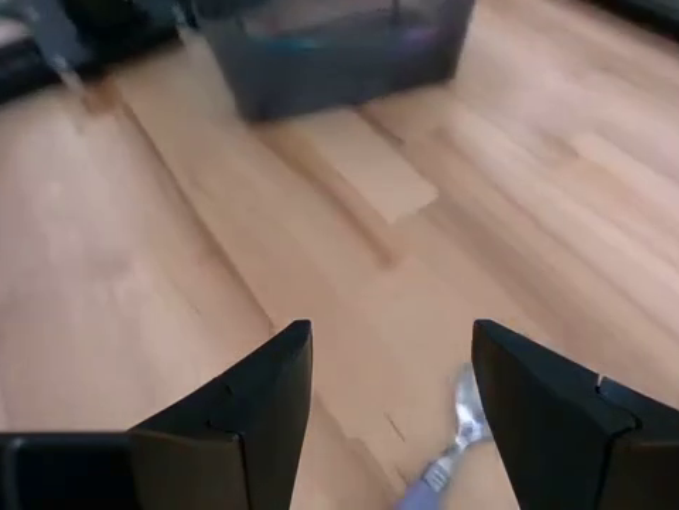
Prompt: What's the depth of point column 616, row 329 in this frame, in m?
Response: Its depth is about 0.231 m.

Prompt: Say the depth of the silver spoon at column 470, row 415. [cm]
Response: That's 21.3 cm.

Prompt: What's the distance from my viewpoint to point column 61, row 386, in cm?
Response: That's 24.6 cm.

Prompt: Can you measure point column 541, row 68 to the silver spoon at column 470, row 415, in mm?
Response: It's about 284 mm.

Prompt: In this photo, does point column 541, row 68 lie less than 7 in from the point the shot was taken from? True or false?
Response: false

